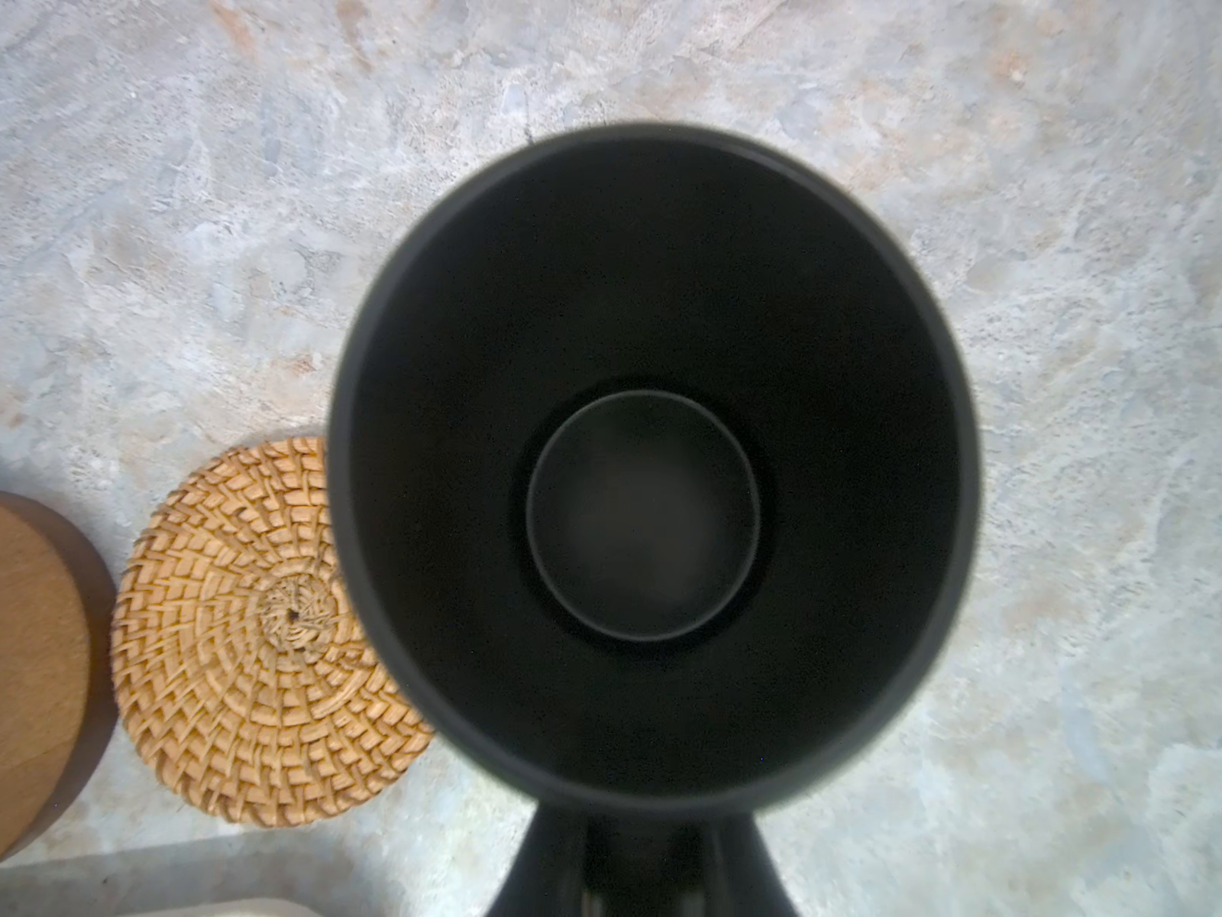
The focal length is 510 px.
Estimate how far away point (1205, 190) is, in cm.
18.0
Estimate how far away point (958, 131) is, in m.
0.18
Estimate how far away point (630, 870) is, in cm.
6.1
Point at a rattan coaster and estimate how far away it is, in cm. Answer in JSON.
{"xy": [269, 717], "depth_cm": 15.2}
